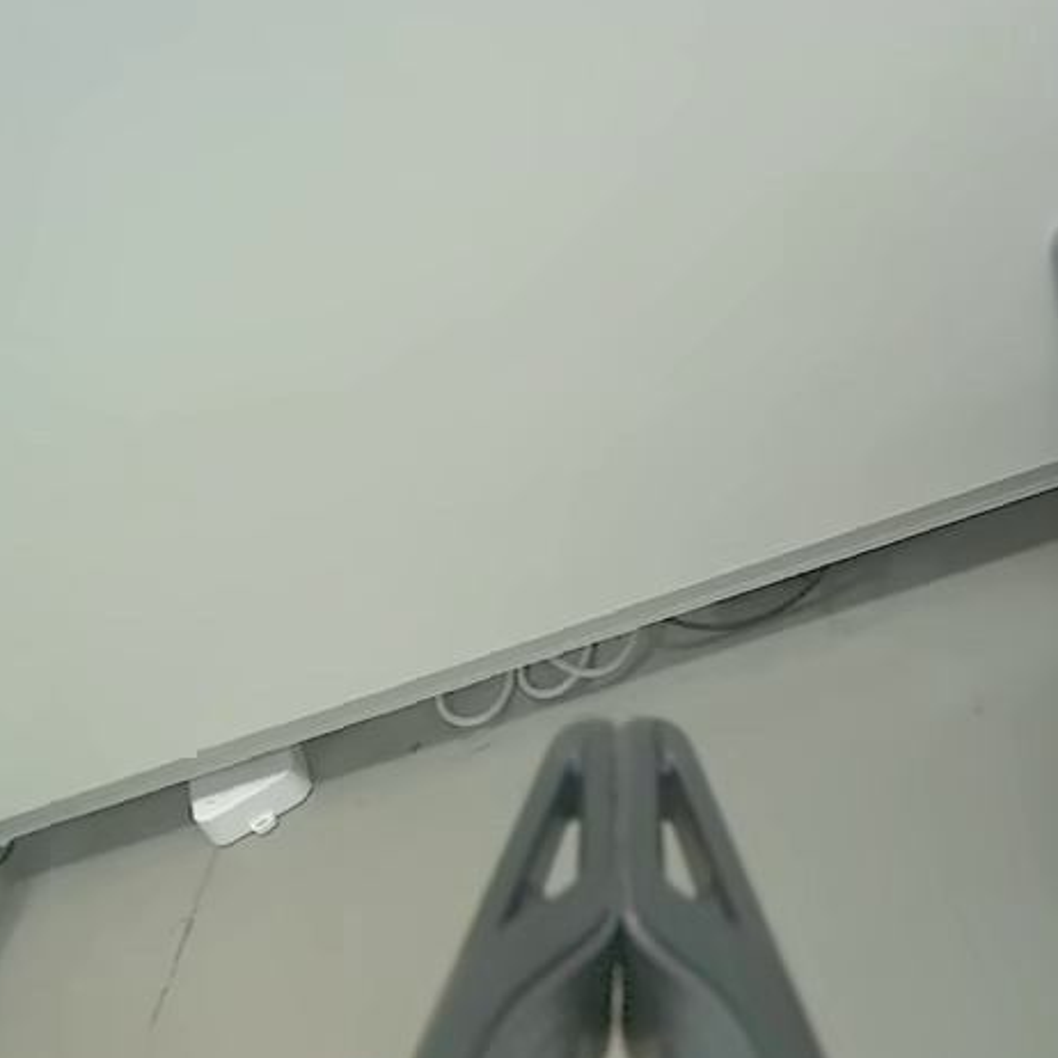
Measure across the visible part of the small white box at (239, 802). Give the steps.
Real size ≈ 9.8 cm
Endpoints: (193, 818), (310, 779)
Size in the image = √((310 − 193)² + (818 − 779)²) = 123 px
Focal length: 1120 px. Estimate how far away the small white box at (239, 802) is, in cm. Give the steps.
Depth = focal length × real size ÷ size in the image = 1120 × 9.8 ÷ 123 = 89.2 cm
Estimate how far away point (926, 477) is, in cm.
74.8
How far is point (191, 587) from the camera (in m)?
0.775
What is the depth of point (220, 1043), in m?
0.752
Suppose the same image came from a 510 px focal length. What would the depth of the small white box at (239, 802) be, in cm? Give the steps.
Depth = focal length × real size ÷ size in the image = 510 × 9.8 ÷ 123 = 40.6 cm
